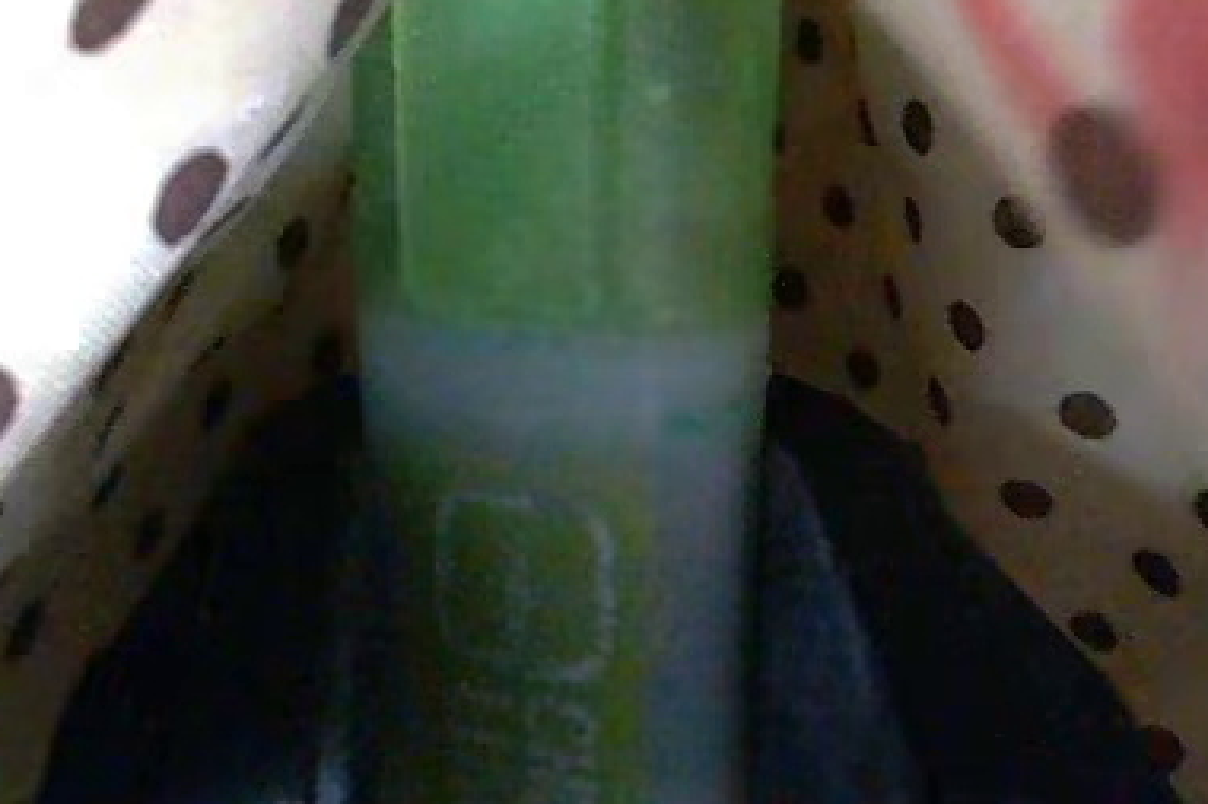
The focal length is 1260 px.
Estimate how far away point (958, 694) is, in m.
0.06
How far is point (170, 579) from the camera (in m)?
0.07
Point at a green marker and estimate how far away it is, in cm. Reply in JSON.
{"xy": [564, 176], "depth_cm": 7.3}
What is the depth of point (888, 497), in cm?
7.6
